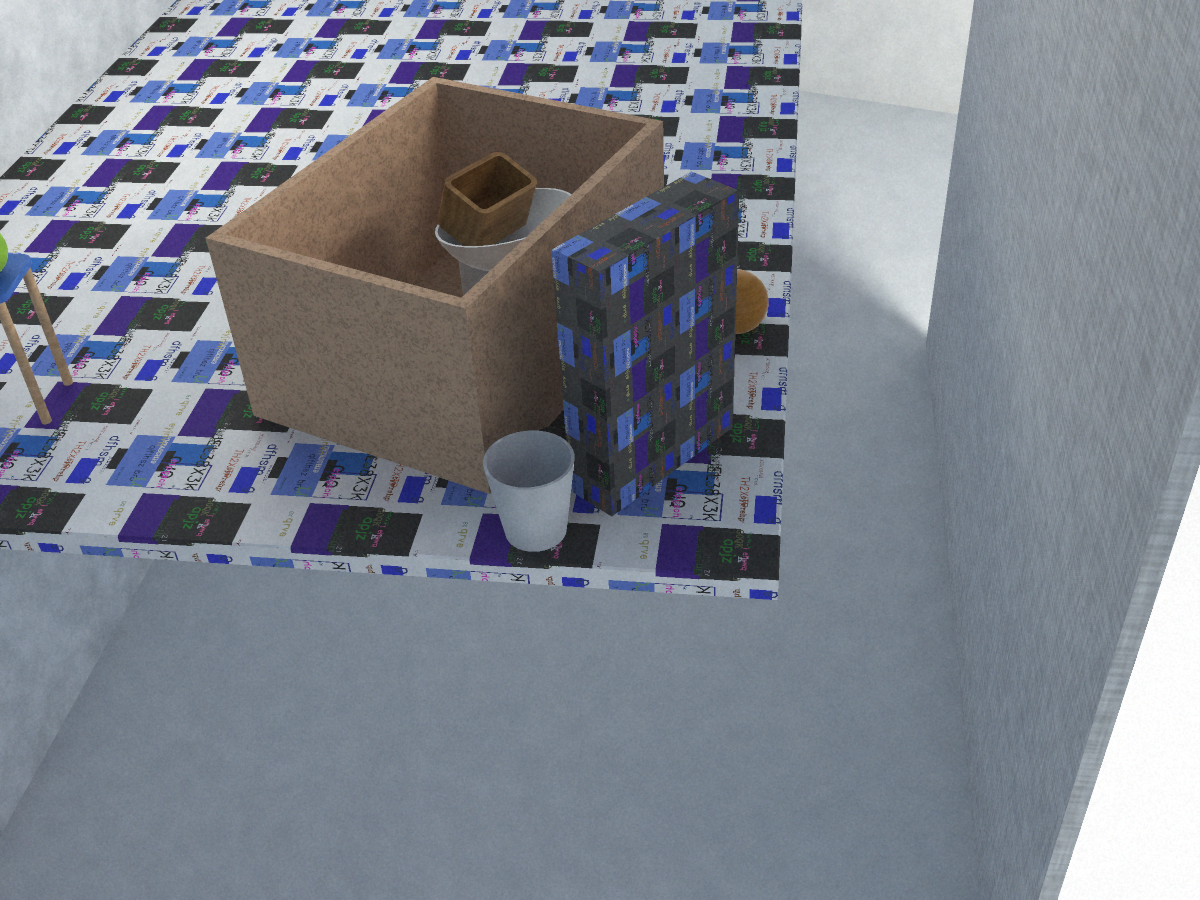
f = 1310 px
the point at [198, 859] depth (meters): 1.91
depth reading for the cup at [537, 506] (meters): 1.19
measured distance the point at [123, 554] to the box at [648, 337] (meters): 0.56
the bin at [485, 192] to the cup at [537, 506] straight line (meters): 0.45
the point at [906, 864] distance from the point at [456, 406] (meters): 1.04
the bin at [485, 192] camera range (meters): 1.47
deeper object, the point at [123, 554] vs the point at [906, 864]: point at [906, 864]
